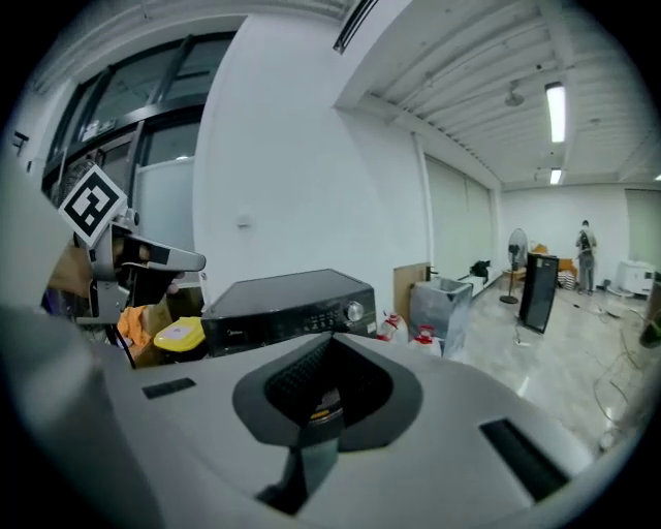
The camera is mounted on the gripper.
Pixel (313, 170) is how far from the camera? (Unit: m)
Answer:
1.22 meters
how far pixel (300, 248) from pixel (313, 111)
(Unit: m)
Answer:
1.33 meters
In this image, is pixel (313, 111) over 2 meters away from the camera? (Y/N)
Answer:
N
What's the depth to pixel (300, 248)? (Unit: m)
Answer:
1.21 meters
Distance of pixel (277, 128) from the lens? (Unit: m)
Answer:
1.07 meters
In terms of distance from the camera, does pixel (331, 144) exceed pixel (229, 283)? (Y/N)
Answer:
Y
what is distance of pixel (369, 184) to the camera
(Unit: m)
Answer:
1.44 meters
